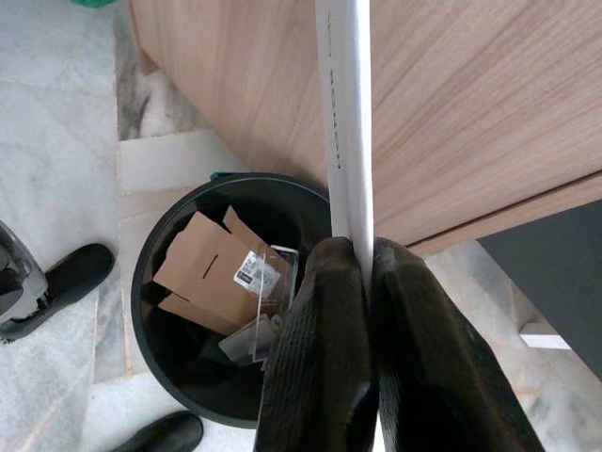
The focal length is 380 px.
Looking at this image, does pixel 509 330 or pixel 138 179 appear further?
pixel 509 330

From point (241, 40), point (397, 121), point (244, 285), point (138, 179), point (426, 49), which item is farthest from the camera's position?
point (138, 179)

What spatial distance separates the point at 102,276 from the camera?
65.3 cm

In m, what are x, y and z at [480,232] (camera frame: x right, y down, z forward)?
(0.170, 0.010, 0.362)

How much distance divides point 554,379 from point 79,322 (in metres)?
1.003

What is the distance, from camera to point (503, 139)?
0.895 feet

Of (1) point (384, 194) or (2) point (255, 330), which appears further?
(2) point (255, 330)

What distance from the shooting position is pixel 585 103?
0.217 metres

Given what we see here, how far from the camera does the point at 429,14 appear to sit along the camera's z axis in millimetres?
248

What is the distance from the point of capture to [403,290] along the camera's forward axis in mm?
69

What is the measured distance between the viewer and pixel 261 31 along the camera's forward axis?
401 millimetres

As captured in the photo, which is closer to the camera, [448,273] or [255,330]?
[255,330]

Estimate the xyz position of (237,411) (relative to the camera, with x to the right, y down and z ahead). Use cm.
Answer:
(-7.1, 21.7, 43.5)

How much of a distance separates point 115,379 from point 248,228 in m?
0.346

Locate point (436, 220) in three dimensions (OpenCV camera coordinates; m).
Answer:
(0.143, 0.000, 0.400)

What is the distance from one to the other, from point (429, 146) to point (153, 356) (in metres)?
0.354

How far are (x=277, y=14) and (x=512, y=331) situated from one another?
2.788ft

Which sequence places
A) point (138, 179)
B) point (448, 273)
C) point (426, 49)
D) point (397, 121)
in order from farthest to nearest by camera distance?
point (448, 273) > point (138, 179) > point (397, 121) > point (426, 49)

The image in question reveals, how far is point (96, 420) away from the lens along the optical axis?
0.619 meters

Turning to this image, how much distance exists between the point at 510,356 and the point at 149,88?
3.188ft

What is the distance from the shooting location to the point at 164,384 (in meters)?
0.409

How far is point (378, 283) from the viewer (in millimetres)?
76

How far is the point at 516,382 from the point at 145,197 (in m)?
0.885
